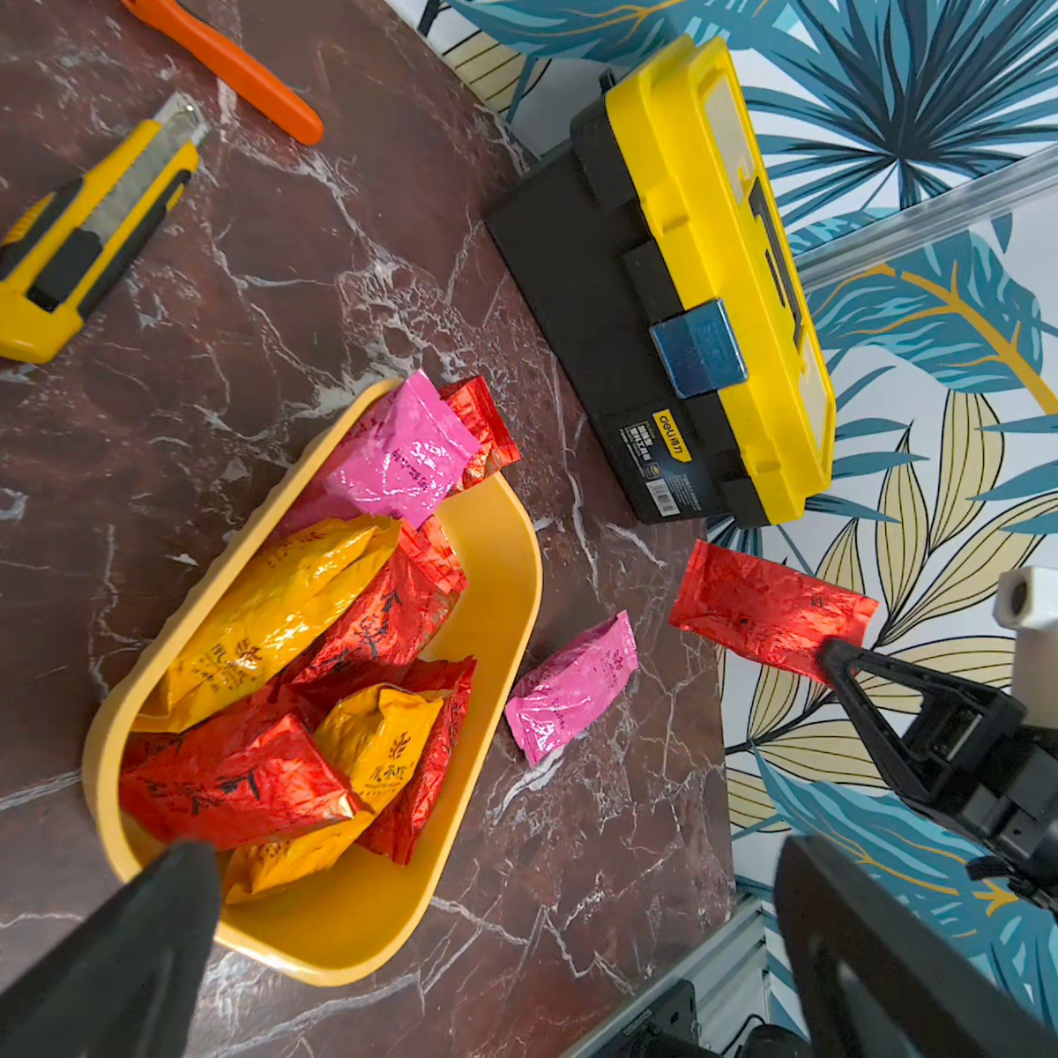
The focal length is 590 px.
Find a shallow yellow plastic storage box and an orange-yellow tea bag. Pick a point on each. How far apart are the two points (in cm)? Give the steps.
Shallow yellow plastic storage box: pixel (330, 927), depth ≈ 26.0 cm
Orange-yellow tea bag: pixel (306, 575), depth ≈ 23.1 cm
Offset in the image plane ≈ 14.7 cm
Depth offset = 26.0 - 23.1 = 2.9 cm
Total distance = √(offset in the image plane² + depth offset²) = √(14.7² + 2.9²) = 15.0 cm
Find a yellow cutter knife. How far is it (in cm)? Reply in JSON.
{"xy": [65, 255], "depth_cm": 24.0}
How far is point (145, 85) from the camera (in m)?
0.295
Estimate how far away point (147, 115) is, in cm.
29.4
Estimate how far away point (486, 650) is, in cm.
36.0
